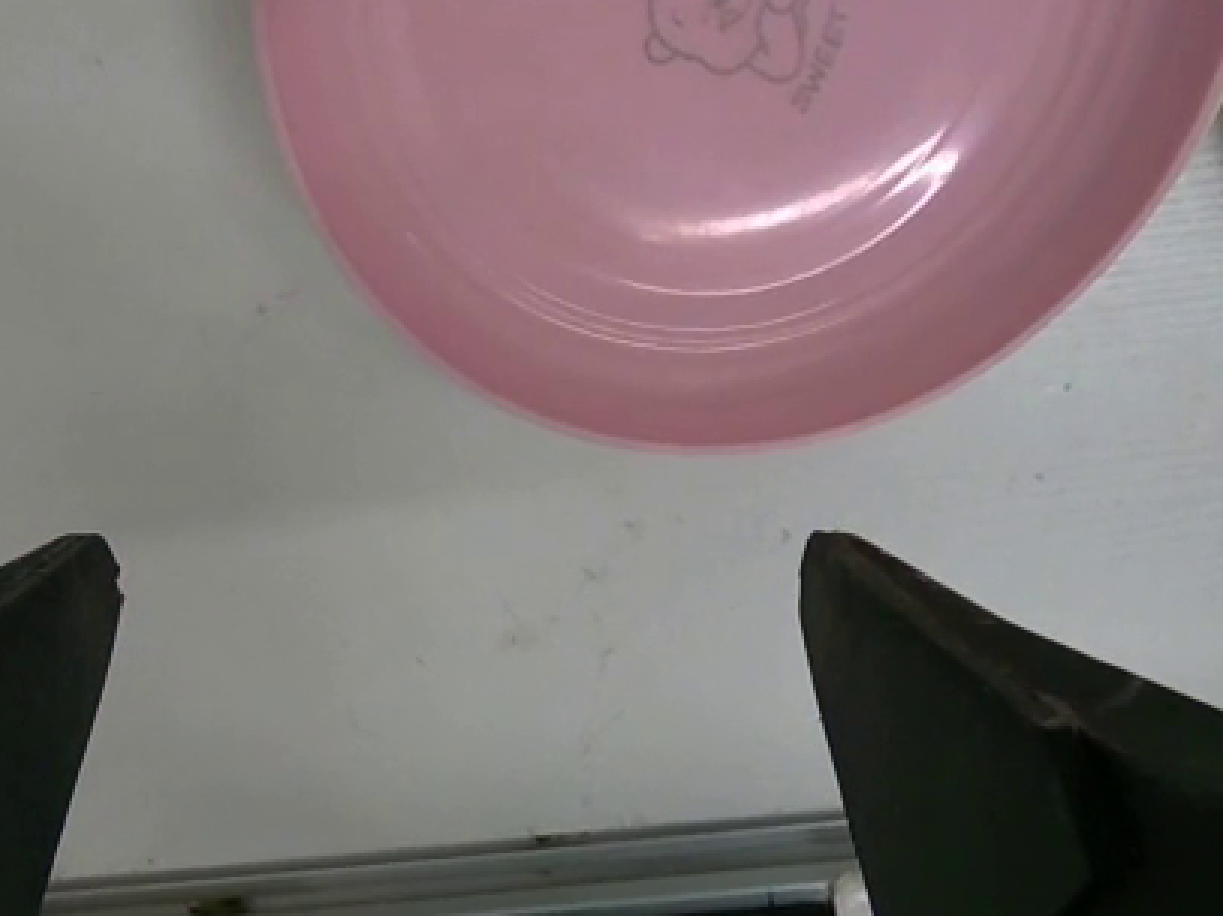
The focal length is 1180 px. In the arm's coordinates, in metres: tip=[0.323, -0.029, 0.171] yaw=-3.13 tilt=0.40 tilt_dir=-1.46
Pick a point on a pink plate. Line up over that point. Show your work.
Pink plate: pixel (739, 49)
Going straight down, the gripper lands at: (496, 211)
Gap right in the image ≈ 0.053 m
Gap up in the image ≈ 0.035 m
Image right, in the arm's axes = (cos(yaw), sin(yaw)) = (cos(-3.13), sin(-3.13)) = (-1.000, -0.012)
Image up, in the arm's axes = (-sin(yaw), cos(yaw)) = (0.012, -1.000)
Move = gap right × image right + gap up × image up = 0.053 × (-1.000, -0.012) + 0.035 × (0.012, -1.000) = (-0.053, -0.036) m
Target = tip + move = (0.323, -0.029) + (-0.053, -0.036) = (0.270, -0.065) m
Length of the move = √((-0.053)² + (-0.036)²) = 0.064 m
Lined up already (within 0.02 m)? 0.064 ≥ 0.02, so no
